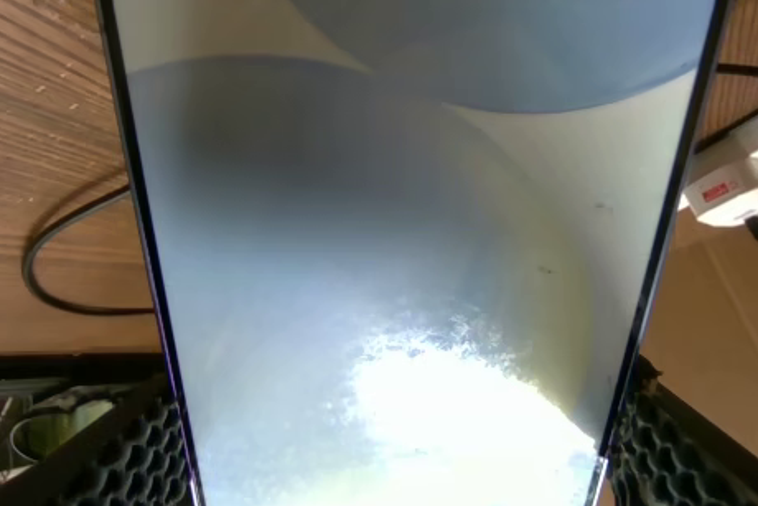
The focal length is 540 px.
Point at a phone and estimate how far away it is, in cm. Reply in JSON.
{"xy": [411, 88], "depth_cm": 6.8}
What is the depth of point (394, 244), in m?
0.08
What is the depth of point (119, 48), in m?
0.07
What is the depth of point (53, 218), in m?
0.25
